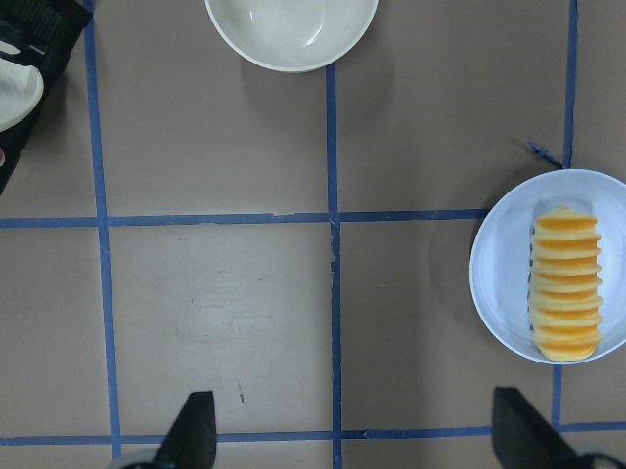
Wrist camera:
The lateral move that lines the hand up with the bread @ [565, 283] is 226 millimetres right.
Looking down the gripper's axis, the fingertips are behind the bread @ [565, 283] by 277 millimetres.
